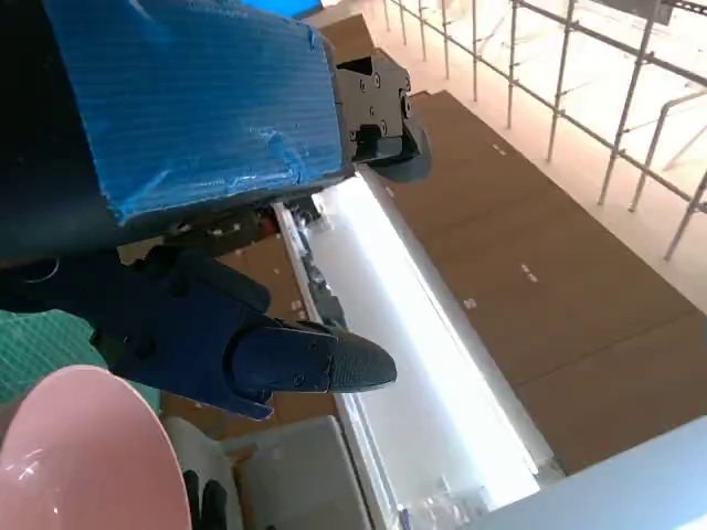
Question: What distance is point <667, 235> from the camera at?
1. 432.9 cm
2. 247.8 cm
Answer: 2

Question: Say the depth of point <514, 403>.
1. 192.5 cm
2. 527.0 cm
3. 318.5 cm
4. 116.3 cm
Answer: 1

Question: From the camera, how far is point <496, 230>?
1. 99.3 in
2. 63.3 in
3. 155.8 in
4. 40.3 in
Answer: 1

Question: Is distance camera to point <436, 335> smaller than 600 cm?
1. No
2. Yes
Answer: 2

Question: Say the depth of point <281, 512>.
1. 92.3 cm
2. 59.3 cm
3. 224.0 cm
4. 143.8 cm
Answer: 4

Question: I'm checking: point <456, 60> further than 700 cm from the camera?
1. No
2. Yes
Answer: 1

